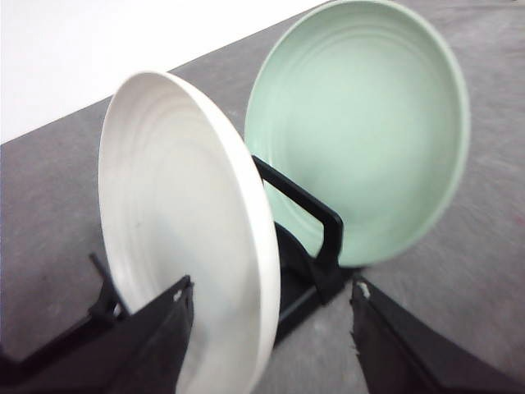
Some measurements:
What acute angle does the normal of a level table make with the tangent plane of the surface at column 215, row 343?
44 deg
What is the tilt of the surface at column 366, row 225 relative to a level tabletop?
35 deg
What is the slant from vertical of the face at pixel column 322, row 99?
32 deg
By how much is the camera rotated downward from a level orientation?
45 deg
